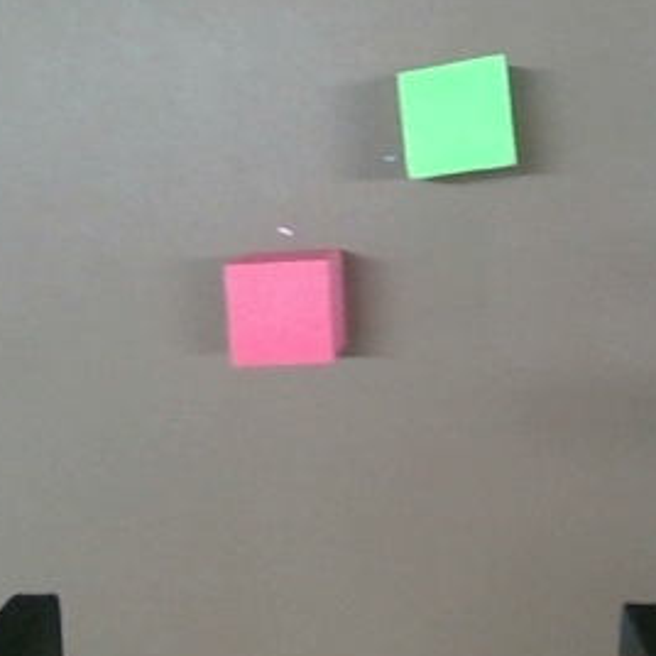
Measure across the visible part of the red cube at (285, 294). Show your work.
Actual size: about 6.5 cm
Opposite edges: (284, 255), (289, 365)
Apparent size = sqrt((289 - 284)^2 + (365 - 255)^2) = 110 px
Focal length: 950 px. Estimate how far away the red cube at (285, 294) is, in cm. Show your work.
Distance from the camera = focal length * actual size / apparent size = 950 * 6.5 / 110 = 56.1 cm
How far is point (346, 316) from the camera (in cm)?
60.3
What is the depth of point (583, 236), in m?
0.586
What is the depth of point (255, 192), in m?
0.597
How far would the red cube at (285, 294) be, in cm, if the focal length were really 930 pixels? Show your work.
Distance from the camera = focal length * actual size / apparent size = 930 * 6.5 / 110 = 55.0 cm
